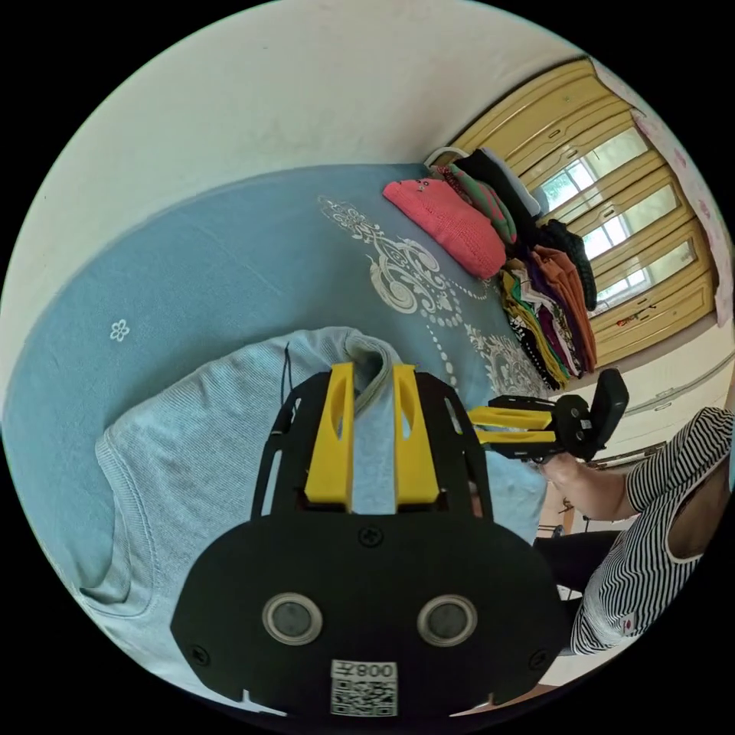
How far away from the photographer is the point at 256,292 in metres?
0.240

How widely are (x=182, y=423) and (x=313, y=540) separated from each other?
7.71 inches

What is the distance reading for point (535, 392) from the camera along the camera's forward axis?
627 millimetres

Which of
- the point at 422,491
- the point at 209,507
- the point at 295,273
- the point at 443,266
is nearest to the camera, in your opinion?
the point at 422,491

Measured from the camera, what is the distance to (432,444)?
3.05 inches

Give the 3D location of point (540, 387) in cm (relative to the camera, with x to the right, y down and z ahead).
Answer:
(65.7, 4.6, 67.1)

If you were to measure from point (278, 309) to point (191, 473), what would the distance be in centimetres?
21.0

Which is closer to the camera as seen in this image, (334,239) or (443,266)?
(334,239)

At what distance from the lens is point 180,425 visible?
0.153 metres

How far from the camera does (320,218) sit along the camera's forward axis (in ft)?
1.130

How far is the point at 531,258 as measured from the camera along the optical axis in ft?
2.170

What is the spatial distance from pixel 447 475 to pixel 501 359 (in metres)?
0.596

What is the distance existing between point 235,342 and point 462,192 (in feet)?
3.448

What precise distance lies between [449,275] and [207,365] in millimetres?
591

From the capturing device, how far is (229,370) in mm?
191

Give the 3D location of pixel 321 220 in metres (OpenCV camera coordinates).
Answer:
(-0.091, -0.298, 0.346)

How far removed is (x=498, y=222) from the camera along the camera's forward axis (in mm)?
682

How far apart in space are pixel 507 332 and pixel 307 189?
0.724 m

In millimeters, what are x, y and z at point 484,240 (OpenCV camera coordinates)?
(335, -393, 501)

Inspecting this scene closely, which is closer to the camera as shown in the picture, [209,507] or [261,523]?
[261,523]

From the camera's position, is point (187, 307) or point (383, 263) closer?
point (187, 307)

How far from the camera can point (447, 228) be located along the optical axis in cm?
50.2

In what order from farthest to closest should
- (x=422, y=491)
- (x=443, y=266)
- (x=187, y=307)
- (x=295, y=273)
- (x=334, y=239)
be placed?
1. (x=443, y=266)
2. (x=334, y=239)
3. (x=295, y=273)
4. (x=187, y=307)
5. (x=422, y=491)
